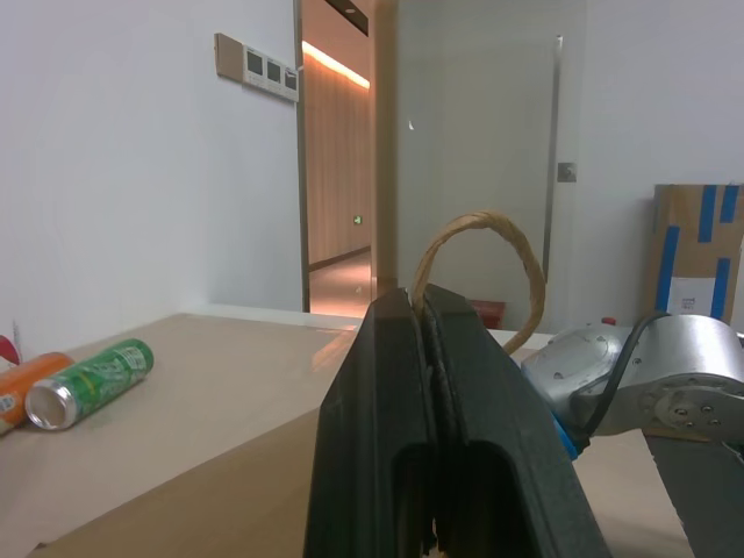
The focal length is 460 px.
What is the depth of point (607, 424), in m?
0.271
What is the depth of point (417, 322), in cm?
7.9
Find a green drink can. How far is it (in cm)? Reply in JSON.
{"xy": [63, 398], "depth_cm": 45.7}
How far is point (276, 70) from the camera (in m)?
1.173
